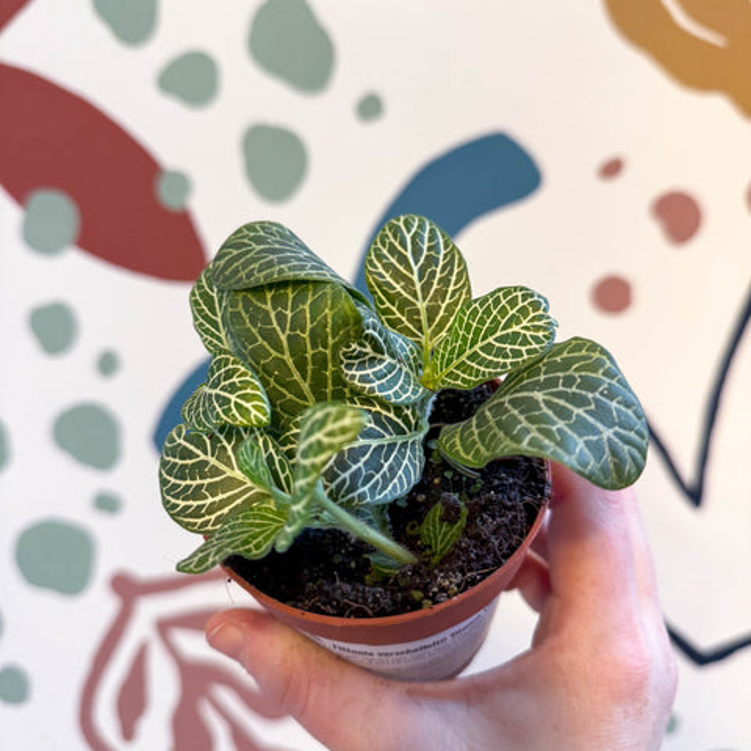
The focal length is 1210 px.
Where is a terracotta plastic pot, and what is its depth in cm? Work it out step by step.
Position in the image: (409, 632)
Edges: (280, 620), (493, 610)
Size in the image = √((493 - 280)² + (620 - 610)²) = 213 px
Actual size ≈ 4.5 cm
Distance = focal length · actual size / size in the image = 1210 · 4.5 / 213 = 25.6 cm
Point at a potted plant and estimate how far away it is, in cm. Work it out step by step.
Position in the image: (380, 440)
Edges: (188, 402), (629, 482)
Size in the image = √((629 - 188)² + (482 - 402)²) = 448 px
Actual size ≈ 9.0 cm
Distance = focal length · actual size / size in the image = 1210 · 9.0 / 448 = 24.3 cm
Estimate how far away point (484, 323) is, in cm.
24.6
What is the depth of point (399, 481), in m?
0.23
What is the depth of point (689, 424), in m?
0.37
